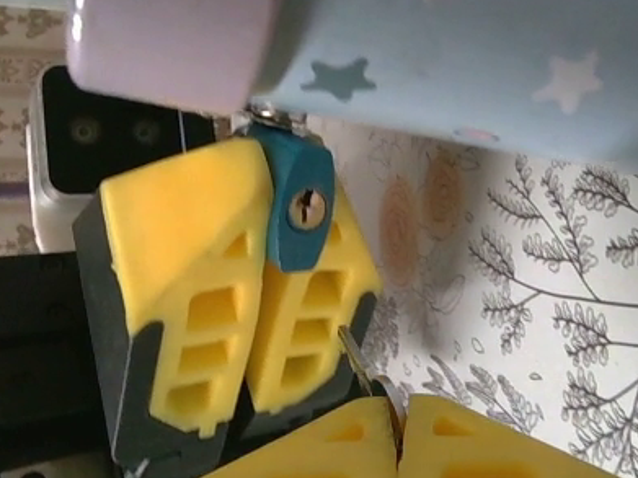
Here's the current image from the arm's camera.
How far is the key located at (351, 354) from me, looking through this camera in centimetres? around 15 cm
distance camera the round brass keyhole located at (302, 211)
Give it in centimetres. around 12 cm
how far apart the key located at (351, 354) and the round brass keyhole located at (302, 211)
Give it in centimetres. around 4 cm
How much further from the lens than the spot at pixel (495, 467) is the spot at pixel (490, 292) in centimetres? around 10 cm
Let me know the depth of the spot at pixel (75, 291). Give it in centimetres. around 18 cm
